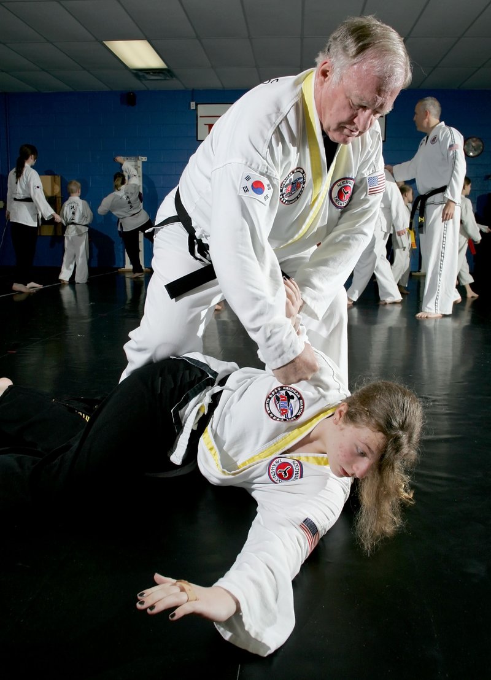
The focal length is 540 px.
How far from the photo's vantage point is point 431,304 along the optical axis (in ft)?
16.9

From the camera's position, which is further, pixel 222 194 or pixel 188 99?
pixel 188 99

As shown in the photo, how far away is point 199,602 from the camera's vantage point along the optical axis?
38.4 inches

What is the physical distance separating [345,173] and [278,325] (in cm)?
60

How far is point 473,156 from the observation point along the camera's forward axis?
9.89 metres

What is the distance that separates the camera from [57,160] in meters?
10.5

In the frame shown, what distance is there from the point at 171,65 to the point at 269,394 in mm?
8624

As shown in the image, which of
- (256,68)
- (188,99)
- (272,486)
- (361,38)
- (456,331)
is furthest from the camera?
(188,99)

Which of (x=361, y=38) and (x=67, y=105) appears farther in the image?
(x=67, y=105)

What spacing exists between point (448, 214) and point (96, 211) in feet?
25.0

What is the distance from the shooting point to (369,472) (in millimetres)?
1307

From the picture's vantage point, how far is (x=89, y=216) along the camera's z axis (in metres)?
8.41

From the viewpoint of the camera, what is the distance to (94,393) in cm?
258

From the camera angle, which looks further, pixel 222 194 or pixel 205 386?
pixel 205 386

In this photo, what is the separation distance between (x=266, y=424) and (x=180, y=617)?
21.8 inches

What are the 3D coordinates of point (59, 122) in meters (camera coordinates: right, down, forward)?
(-3.58, -4.20, 10.42)

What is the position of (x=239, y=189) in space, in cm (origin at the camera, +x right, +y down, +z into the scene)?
(-1, -36, 129)

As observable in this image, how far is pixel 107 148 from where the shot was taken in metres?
10.4

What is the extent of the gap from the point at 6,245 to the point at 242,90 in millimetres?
5564

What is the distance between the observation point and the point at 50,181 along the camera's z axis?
10.4 m

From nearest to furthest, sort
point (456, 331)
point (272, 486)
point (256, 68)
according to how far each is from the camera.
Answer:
point (272, 486), point (456, 331), point (256, 68)

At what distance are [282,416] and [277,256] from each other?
583 millimetres

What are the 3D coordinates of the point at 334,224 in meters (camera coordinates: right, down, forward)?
(0.29, -0.37, 1.76)
